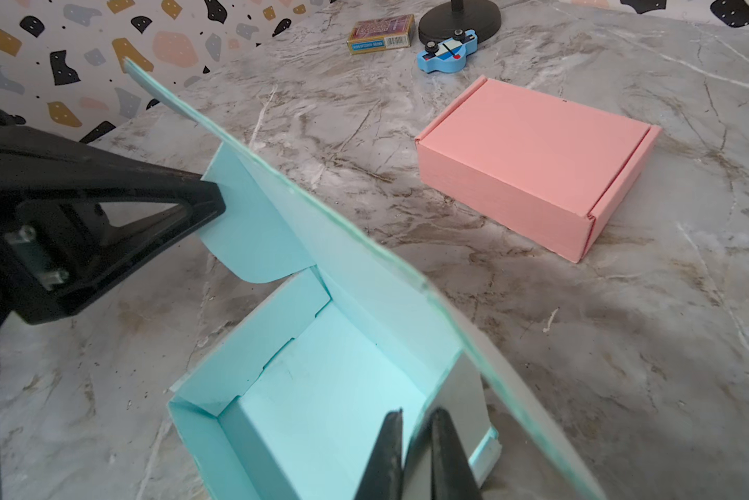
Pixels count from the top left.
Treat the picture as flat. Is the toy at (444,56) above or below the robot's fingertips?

above

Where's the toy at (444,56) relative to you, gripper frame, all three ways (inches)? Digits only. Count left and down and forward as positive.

-1.5, -2.8, 15.8

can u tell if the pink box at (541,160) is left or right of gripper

right

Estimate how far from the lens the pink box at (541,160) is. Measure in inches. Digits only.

9.9

